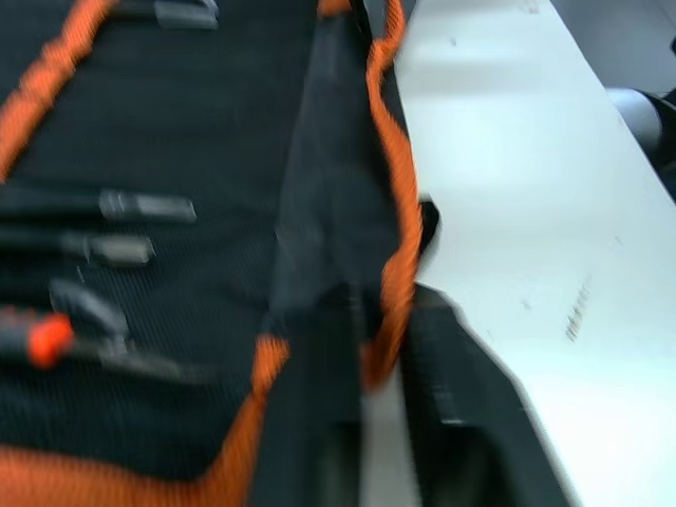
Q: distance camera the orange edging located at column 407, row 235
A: 106 mm
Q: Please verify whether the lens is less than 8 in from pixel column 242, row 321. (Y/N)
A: Y
